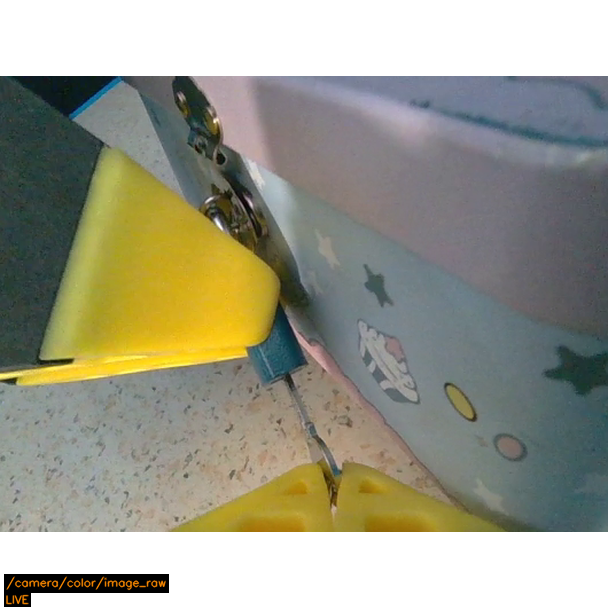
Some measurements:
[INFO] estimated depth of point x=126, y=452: 175 millimeters
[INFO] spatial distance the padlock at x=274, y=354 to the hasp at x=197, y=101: 51 millimeters
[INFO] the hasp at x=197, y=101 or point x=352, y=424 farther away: Point x=352, y=424
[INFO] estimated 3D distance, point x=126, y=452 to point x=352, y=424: 93 millimeters
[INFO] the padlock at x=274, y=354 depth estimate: 97 millimeters
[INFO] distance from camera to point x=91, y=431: 191 millimeters
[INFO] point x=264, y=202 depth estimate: 88 millimeters
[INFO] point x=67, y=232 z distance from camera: 68 millimeters
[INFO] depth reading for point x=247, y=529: 70 millimeters
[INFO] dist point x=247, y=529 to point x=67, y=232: 53 millimeters
